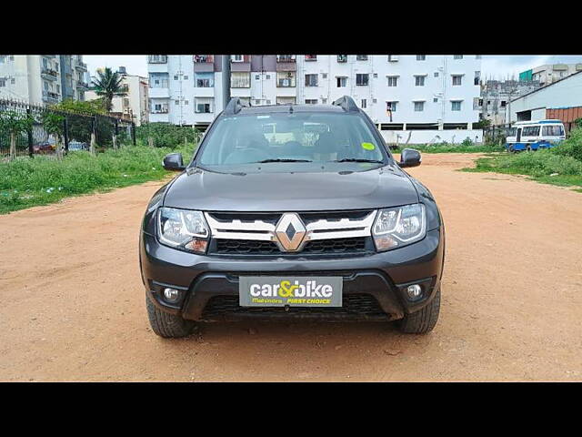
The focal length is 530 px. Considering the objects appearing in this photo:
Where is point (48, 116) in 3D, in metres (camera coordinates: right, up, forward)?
(-7.00, 2.93, 15.19)

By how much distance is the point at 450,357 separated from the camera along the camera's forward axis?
123 inches

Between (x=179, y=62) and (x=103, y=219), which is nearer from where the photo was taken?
(x=103, y=219)

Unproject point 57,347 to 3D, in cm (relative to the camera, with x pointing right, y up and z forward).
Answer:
(-146, -81, 330)

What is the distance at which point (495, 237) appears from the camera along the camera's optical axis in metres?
6.57

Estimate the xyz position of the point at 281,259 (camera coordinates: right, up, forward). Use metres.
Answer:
(-0.05, -0.22, 2.76)

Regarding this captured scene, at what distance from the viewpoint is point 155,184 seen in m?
14.0

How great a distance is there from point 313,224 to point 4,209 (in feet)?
25.2

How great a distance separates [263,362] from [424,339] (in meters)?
1.07

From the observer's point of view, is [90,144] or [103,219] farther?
[90,144]

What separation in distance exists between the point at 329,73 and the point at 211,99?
1285 cm

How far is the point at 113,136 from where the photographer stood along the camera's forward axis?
21.0 metres

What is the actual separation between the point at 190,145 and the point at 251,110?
25.2 m

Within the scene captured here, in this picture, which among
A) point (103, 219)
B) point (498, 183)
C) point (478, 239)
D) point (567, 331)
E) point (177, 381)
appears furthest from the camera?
point (498, 183)

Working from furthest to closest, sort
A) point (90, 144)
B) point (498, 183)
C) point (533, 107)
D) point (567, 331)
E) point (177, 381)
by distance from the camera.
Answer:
point (533, 107) → point (90, 144) → point (498, 183) → point (567, 331) → point (177, 381)

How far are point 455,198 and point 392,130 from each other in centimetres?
4660

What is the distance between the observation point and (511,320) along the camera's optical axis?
3.72 m

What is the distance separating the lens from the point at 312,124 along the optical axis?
4309mm

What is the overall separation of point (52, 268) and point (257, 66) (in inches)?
2080

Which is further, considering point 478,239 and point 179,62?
point 179,62

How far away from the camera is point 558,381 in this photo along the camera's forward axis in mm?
2783

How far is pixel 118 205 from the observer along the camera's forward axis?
9.63m

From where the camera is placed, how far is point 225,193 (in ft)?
9.80
